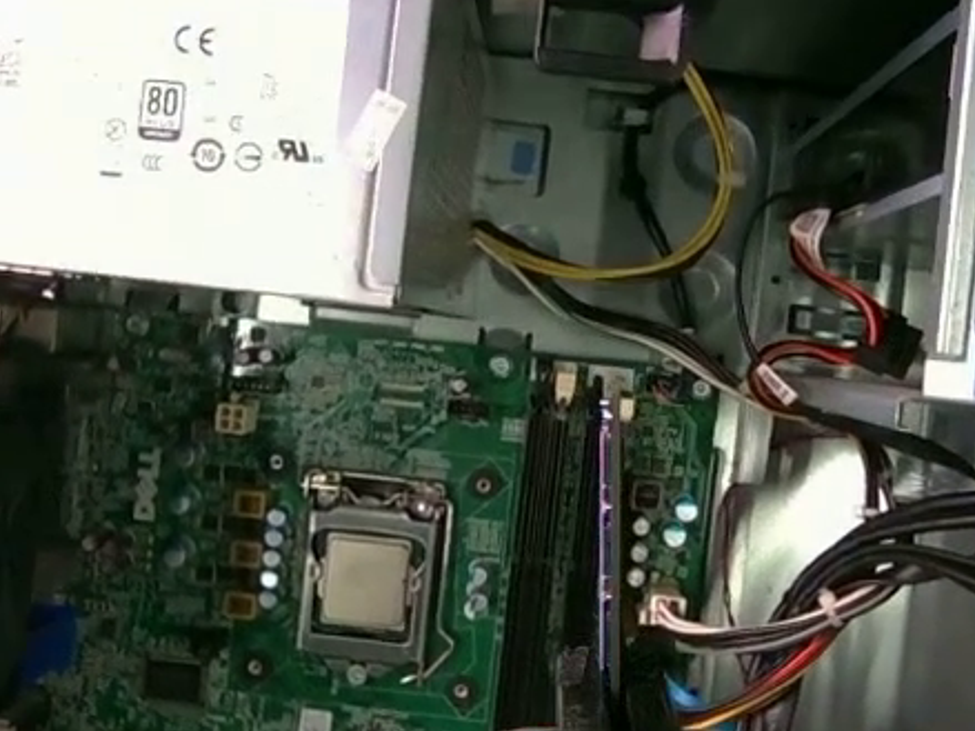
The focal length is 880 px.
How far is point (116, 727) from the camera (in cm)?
31.6
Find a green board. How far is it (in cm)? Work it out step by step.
Location: (200, 429)
Endpoints: (72, 535), (504, 562)
Span in pixels = √((504 − 72)² + (562 − 535)²) = 433 px
True span ≈ 15.6 cm
Depth = focal length × true span ÷ span in pixels = 880 × 15.6 ÷ 433 = 31.7 cm
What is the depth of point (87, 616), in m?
0.317
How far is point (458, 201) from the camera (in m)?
0.258
